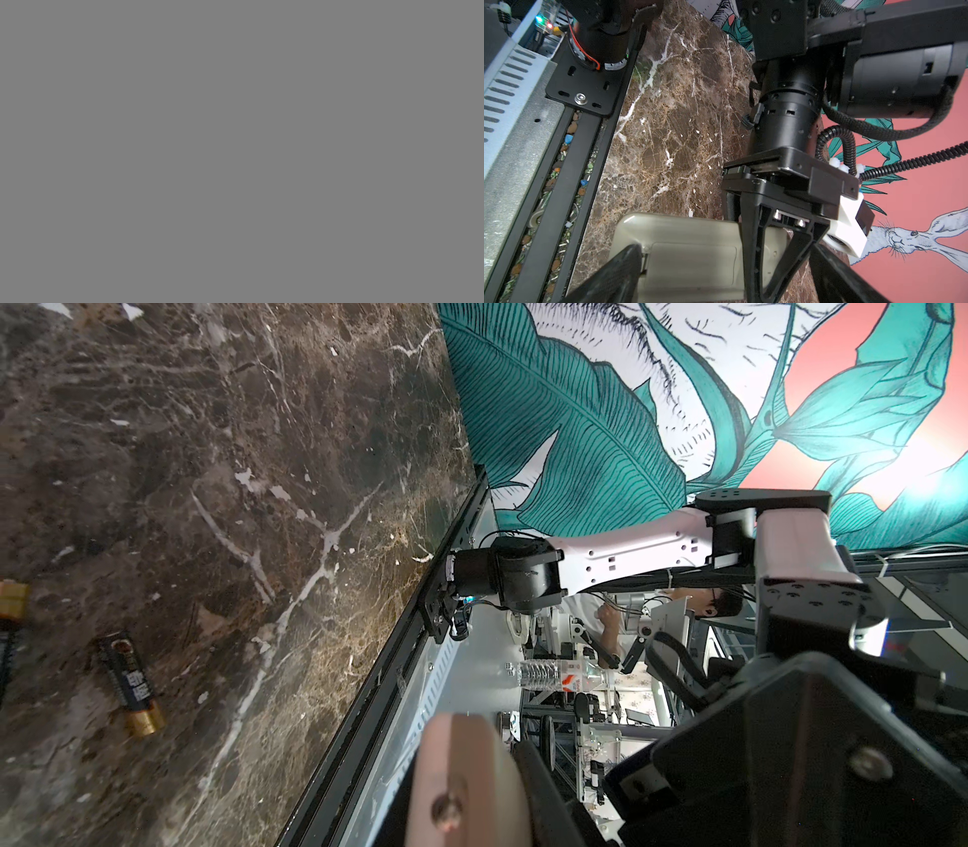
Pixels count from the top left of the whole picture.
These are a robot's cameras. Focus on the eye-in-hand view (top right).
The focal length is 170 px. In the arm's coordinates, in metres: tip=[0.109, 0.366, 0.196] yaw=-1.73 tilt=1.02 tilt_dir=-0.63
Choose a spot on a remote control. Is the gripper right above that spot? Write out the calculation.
Remote control: pixel (667, 230)
Going straight down, the gripper lands at: (703, 251)
Error right in the picture: about -0.023 m
Error up in the picture: about 0.011 m
Picture right, in the arm's axes = (cos(yaw), sin(yaw)) = (cos(-1.73), sin(-1.73)) = (-0.159, -0.987)
Picture up, in the arm's axes = (-sin(yaw), cos(yaw)) = (0.987, -0.159)
Move = error right * picture right + error up * picture up = -0.023 * (-0.159, -0.987) + 0.011 * (0.987, -0.159) = (0.015, 0.021) m
New position = tip + move = (0.109, 0.366) + (0.015, 0.021) = (0.124, 0.387) m
Length of the move = sqrt(0.015^2 + 0.021^2) = 0.026 m
Lined up (within 0.02 m)? 0.026 >= 0.02, so no
